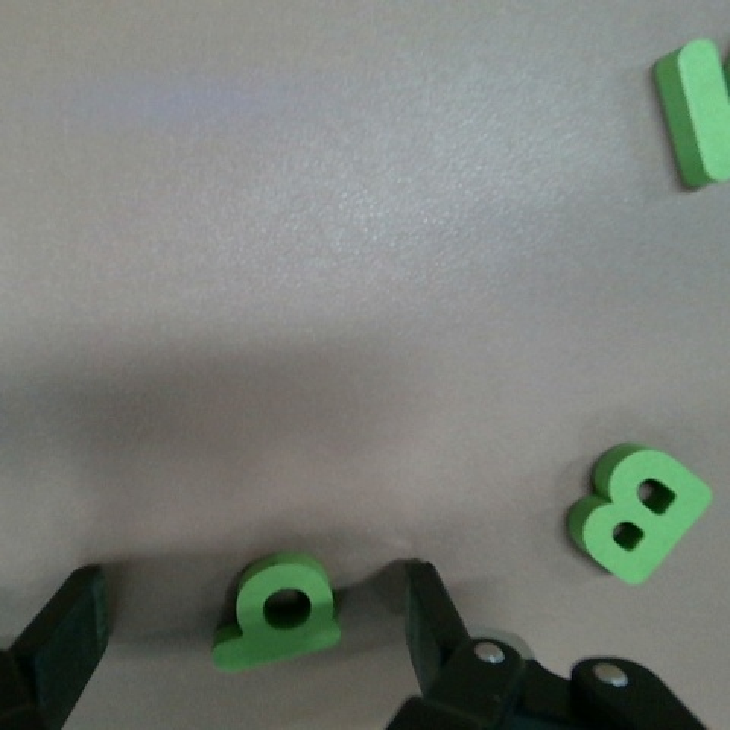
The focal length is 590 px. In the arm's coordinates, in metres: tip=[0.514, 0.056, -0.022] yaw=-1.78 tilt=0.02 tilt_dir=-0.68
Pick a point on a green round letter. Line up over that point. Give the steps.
Green round letter: pixel (279, 609)
Spot straight below the gripper: (256, 581)
Gap right in the image: about 0.007 m
Gap up in the image: about 0.000 m
Image right, in the arm's axes = (cos(yaw), sin(yaw)) = (cos(-1.78), sin(-1.78)) = (-0.208, -0.978)
Image up, in the arm's axes = (-sin(yaw), cos(yaw)) = (0.978, -0.208)
Move = gap right * image right + gap up * image up = 0.007 * (-0.208, -0.978) + 0.000 * (0.978, -0.208) = (-0.001, -0.007) m
Target = tip + move = (0.514, 0.056) + (-0.001, -0.007) = (0.513, 0.049) m
Distance to move = sqrt((-0.001)^2 + (-0.007)^2) = 0.007 m
Already lined up (within 0.02 m)? 0.007 < 0.02, so yes
